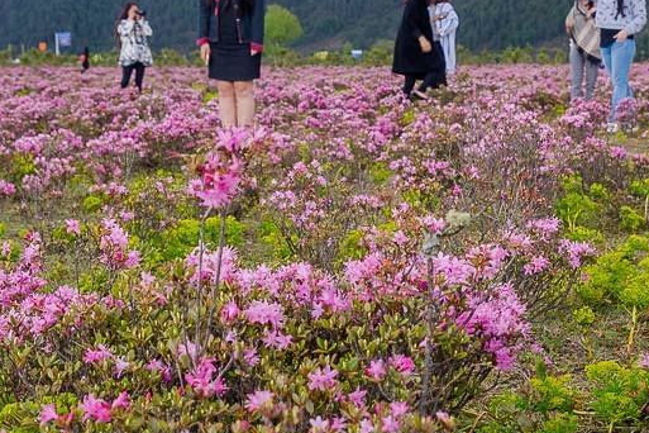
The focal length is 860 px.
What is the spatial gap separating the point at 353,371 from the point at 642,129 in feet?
35.1

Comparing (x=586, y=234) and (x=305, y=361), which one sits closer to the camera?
(x=305, y=361)

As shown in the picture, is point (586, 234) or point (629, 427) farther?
point (586, 234)

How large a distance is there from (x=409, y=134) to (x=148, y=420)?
7.73 meters

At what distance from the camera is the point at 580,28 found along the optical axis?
13173 millimetres

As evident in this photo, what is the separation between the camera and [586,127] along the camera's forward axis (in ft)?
33.3

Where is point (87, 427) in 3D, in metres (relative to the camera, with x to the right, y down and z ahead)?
(-0.70, 0.62, 2.48)

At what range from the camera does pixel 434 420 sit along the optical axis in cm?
257

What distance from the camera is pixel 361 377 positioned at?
2.99 metres

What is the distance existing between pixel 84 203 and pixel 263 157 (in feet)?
19.9

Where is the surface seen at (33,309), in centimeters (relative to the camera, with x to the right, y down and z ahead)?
(-117, 38, 341)

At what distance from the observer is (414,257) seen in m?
3.77

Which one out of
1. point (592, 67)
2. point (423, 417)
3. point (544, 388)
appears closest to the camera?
point (423, 417)

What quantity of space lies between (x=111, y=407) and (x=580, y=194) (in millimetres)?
6492

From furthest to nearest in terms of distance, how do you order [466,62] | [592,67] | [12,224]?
[466,62] → [592,67] → [12,224]

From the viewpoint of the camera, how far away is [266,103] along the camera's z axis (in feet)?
50.6

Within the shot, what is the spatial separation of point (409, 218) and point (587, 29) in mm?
10069

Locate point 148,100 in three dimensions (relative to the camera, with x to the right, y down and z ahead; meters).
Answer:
(-2.92, -1.90, 14.25)

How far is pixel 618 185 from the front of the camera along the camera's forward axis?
8.68 meters

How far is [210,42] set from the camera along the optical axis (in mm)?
9566

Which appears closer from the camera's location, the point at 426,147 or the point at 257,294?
the point at 257,294

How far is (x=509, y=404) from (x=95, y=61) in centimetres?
4074

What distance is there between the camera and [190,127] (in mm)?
11409
